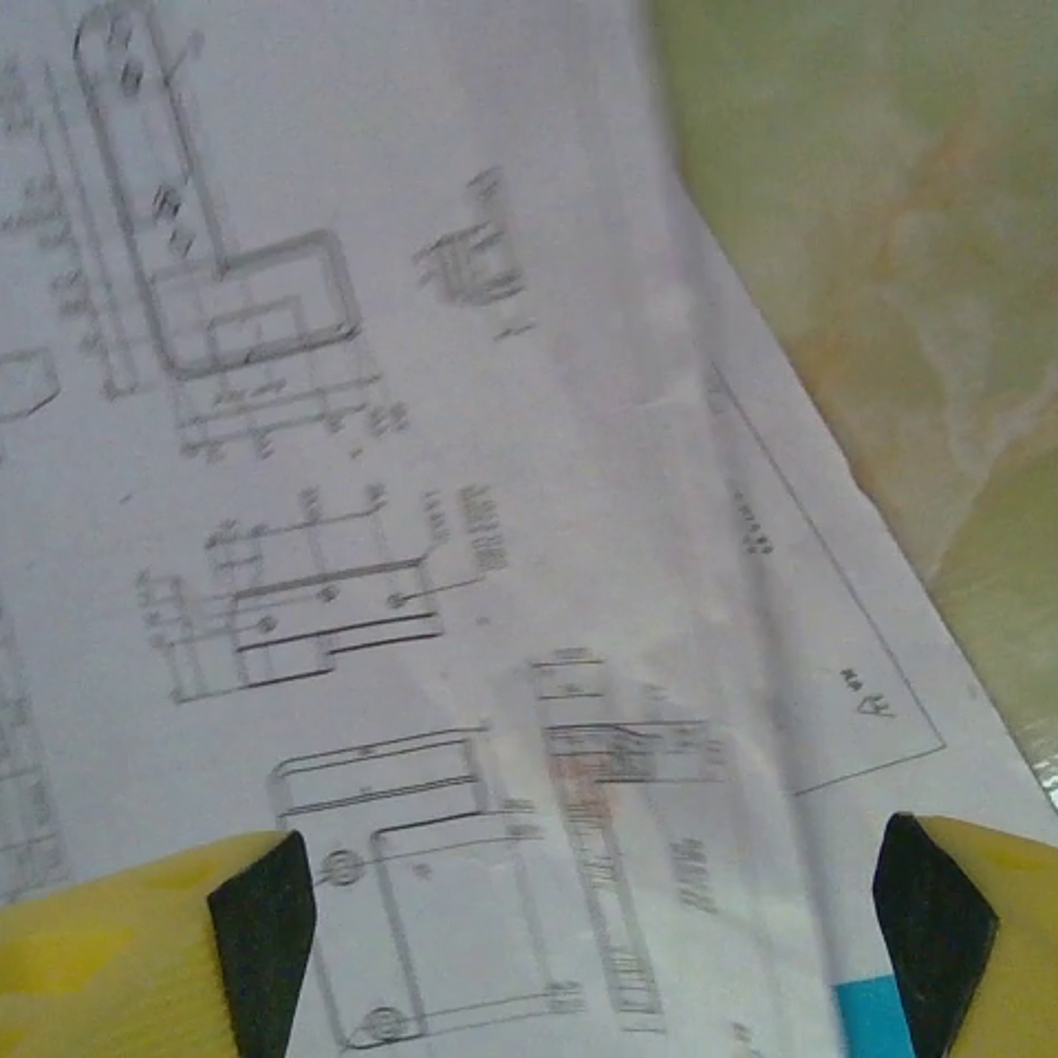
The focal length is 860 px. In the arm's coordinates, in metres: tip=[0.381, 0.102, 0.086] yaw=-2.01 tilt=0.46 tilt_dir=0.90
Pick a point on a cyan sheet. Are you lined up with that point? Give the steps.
Cyan sheet: pixel (873, 1019)
Where the gripper would land: (770, 611)
Gap right in the picture ~ 0.026 m
Gap up in the picture ~ -0.086 m
Picture right, in the arm's axes = (cos(yaw), sin(yaw)) = (cos(-2.01), sin(-2.01)) = (-0.425, -0.905)
Picture up, in the arm's axes = (-sin(yaw), cos(yaw)) = (0.905, -0.425)
Move = gap right * picture right + gap up * picture up = 0.026 * (-0.425, -0.905) + (-0.086) * (0.905, -0.425) = (-0.089, 0.013) m
Target = tip + move = (0.381, 0.102) + (-0.089, 0.013) = (0.292, 0.115) m
Length of the move = sqrt((-0.089)**2 + 0.013**2) = 0.090 m
Lined up (within 0.02 m)? 0.090 >= 0.02, so no
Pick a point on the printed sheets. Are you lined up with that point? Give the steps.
Printed sheets: pixel (311, 441)
Where the gripper would land: (770, 611)
Gap right in the picture ~ -0.095 m
Gap up in the picture ~ 0.026 m
Picture right, in the arm's axes = (cos(yaw), sin(yaw)) = (cos(-2.01), sin(-2.01)) = (-0.425, -0.905)
Picture up, in the arm's axes = (-sin(yaw), cos(yaw)) = (0.905, -0.425)
Move = gap right * picture right + gap up * picture up = -0.095 * (-0.425, -0.905) + 0.026 * (0.905, -0.425) = (0.064, 0.075) m
Target = tip + move = (0.381, 0.102) + (0.064, 0.075) = (0.445, 0.177) m
Length of the move = sqrt(0.064**2 + 0.075**2) = 0.099 m
Lined up (within 0.02 m)? 0.099 >= 0.02, so no
